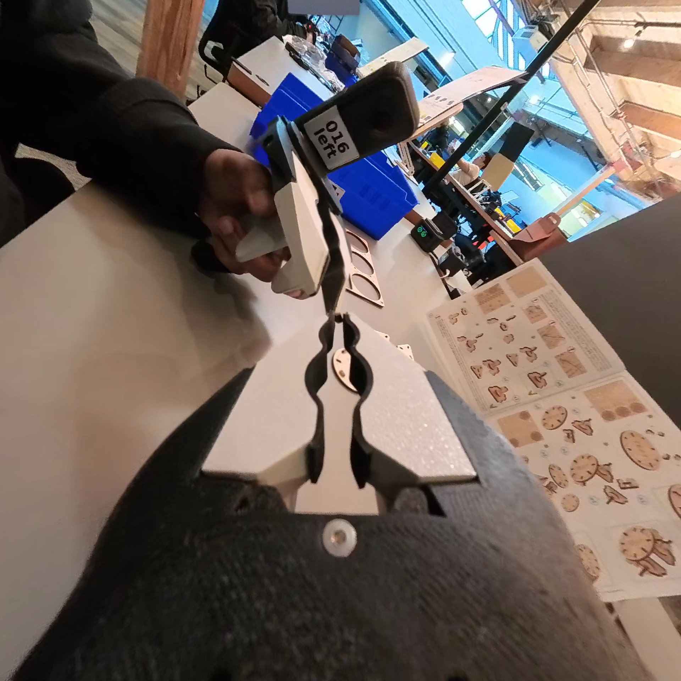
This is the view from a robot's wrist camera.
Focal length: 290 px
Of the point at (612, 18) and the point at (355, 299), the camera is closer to the point at (355, 299).
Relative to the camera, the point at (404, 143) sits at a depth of one hundred sixteen centimetres.
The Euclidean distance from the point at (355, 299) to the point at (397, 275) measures nineteen centimetres.
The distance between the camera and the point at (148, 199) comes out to twenty-six centimetres.
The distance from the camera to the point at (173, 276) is twenty-three centimetres.
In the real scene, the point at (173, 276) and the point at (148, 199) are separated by nine centimetres, point to point.
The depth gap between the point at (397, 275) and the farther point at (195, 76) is one hundred fifty-eight centimetres.
